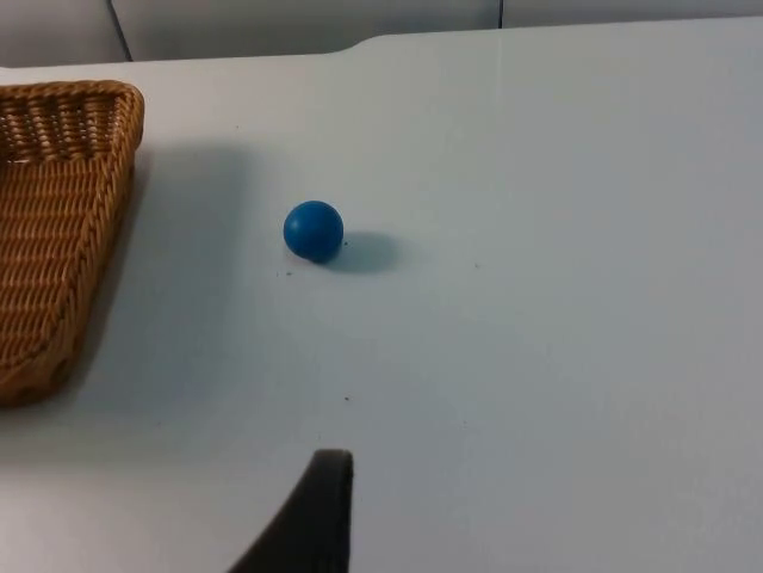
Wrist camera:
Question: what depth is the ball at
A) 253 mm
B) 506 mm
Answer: B

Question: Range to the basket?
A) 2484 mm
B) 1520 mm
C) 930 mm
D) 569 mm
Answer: D

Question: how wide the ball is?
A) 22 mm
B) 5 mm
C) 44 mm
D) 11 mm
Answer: C

